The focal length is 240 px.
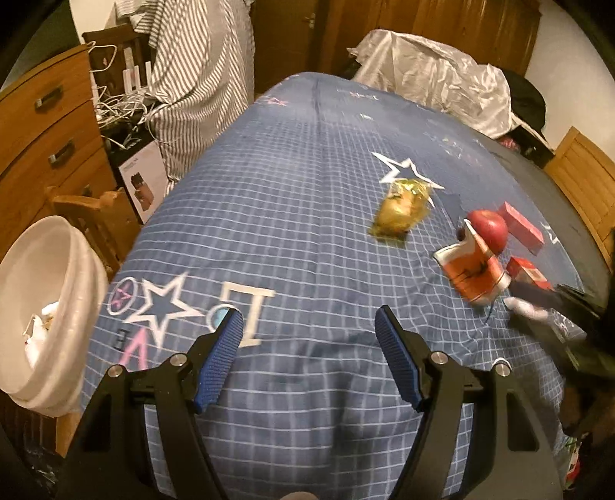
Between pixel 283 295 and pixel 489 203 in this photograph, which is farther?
pixel 489 203

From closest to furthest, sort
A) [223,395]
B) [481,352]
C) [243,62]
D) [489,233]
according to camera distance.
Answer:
[223,395] → [481,352] → [489,233] → [243,62]

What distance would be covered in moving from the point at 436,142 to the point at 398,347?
0.679 metres

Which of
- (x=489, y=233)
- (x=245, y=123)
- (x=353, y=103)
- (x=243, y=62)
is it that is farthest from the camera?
(x=243, y=62)

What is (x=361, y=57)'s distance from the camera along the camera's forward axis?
1.032m

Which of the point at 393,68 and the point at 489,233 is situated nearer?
the point at 489,233

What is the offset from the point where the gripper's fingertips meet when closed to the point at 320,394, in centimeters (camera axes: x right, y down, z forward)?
(0.7, 5.5, 0.3)

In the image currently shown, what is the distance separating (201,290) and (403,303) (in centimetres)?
17.3

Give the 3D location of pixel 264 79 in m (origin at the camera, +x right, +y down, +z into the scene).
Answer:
(-0.467, -1.784, 1.880)

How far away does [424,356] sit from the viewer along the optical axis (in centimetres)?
7.5

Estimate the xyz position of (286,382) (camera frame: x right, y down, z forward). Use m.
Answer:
(-0.016, 0.082, 0.136)

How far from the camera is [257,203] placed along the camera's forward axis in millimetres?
251

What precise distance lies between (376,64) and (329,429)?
5.055 ft

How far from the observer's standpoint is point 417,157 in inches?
17.30

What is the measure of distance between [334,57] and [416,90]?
753mm

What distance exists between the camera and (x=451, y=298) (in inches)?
8.41

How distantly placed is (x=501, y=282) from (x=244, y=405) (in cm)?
25.2

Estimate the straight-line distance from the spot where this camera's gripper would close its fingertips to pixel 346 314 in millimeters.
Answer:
59

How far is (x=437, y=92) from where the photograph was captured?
3.434 feet

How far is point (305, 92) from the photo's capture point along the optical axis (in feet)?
1.943

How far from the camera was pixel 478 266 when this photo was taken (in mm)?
208

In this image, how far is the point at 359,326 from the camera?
175 mm

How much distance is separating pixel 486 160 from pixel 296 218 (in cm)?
79.5

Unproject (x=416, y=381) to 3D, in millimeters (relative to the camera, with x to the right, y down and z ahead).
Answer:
(35, 42, 65)

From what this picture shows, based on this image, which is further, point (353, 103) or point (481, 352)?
point (353, 103)

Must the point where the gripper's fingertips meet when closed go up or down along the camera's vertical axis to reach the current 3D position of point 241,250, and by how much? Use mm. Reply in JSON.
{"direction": "up", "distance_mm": 39}

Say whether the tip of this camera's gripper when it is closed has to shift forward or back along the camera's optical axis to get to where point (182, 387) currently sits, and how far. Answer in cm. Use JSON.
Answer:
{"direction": "back", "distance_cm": 7.0}
